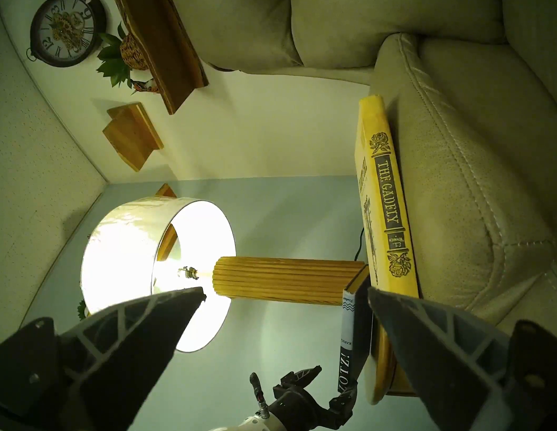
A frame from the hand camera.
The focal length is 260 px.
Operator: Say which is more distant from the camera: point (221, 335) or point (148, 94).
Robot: point (148, 94)
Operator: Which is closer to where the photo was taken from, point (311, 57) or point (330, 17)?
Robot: point (330, 17)
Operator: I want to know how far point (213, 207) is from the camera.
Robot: 83.9 cm
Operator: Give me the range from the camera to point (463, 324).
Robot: 6.7 cm
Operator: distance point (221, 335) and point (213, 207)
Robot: 53.5 cm
